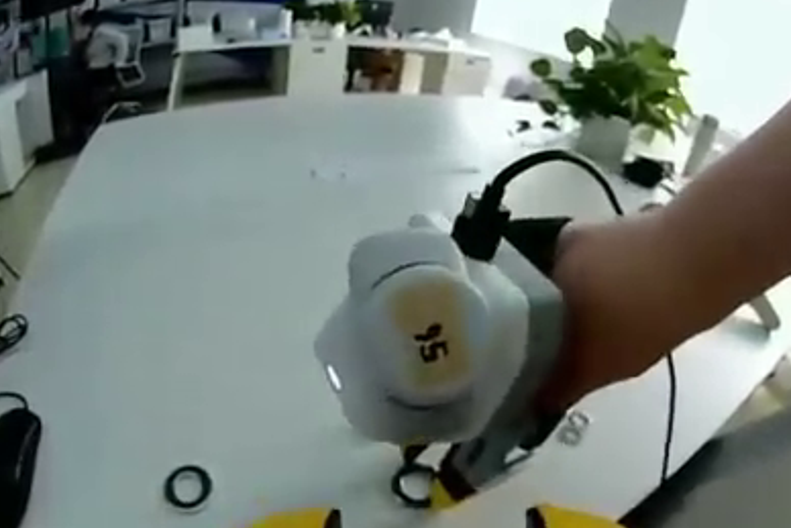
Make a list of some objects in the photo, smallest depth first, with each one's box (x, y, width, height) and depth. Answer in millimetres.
green potted plant: [530, 29, 161, 138]; 807 mm
white cabinet: [273, 39, 74, 57]; 2383 mm
green potted plant: [285, 0, 76, 37]; 2584 mm
gray mesh chair: [102, 22, 45, 102]; 2701 mm
white cabinet: [422, 51, 69, 45]; 2894 mm
white cabinet: [398, 51, 28, 43]; 3144 mm

